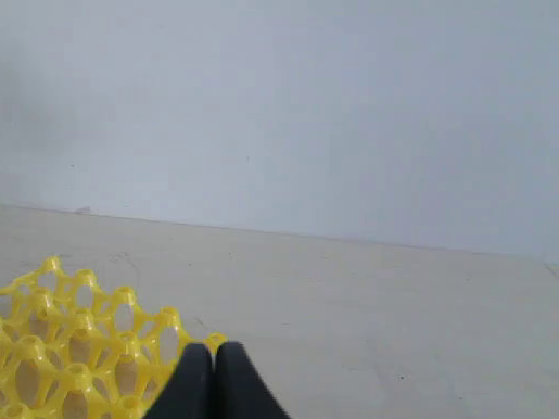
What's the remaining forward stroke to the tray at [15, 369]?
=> 235 millimetres.
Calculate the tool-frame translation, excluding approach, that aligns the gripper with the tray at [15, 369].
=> Left: 145 millimetres, then down: 154 millimetres.
